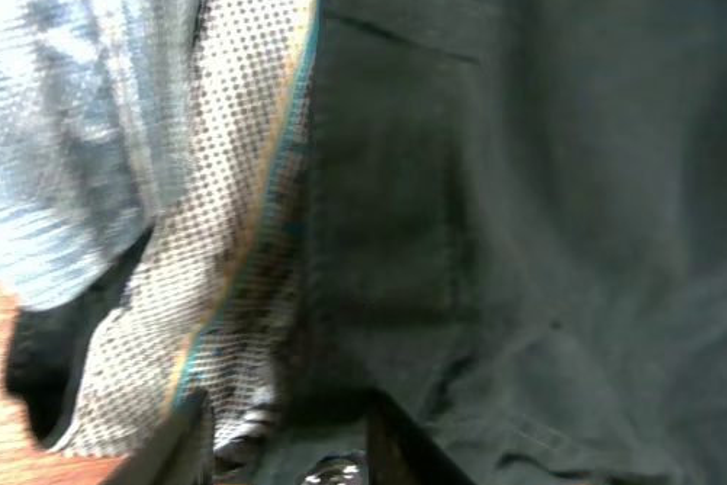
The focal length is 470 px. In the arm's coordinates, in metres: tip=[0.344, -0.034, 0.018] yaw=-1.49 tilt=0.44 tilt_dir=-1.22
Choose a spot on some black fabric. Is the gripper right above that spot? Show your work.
Black fabric: at (47, 353)
Where the gripper would land: (256, 362)
Offset right in the image ~ -0.044 m
Offset up in the image ~ 0.010 m
Image right, in the arm's axes = (cos(yaw), sin(yaw)) = (cos(-1.49), sin(-1.49)) = (0.081, -0.997)
Image up, in the arm's axes = (-sin(yaw), cos(yaw)) = (0.997, 0.081)
Move = offset right * image right + offset up * image up = -0.044 * (0.081, -0.997) + 0.010 * (0.997, 0.081) = (0.006, 0.045) m
Goal = tip + move = (0.344, -0.034) + (0.006, 0.045) = (0.350, 0.011) m
Distance to move = sqrt(0.006**2 + 0.045**2) = 0.045 m
Lined up (within 0.02 m)? 0.045 >= 0.02, so no
